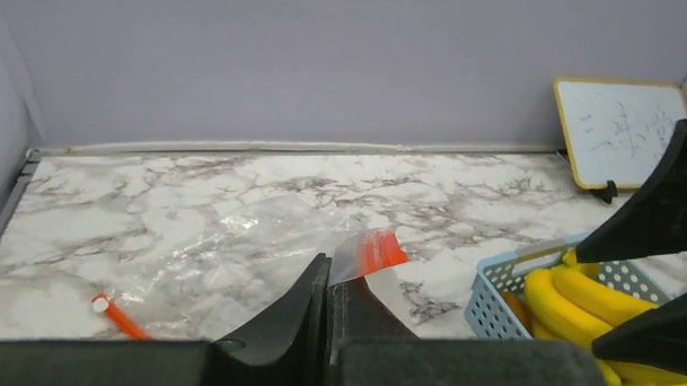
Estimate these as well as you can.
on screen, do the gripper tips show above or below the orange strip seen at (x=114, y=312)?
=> above
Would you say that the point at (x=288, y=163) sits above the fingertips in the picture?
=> yes
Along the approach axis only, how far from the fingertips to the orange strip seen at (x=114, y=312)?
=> 0.135m
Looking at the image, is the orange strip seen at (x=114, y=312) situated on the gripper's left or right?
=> left
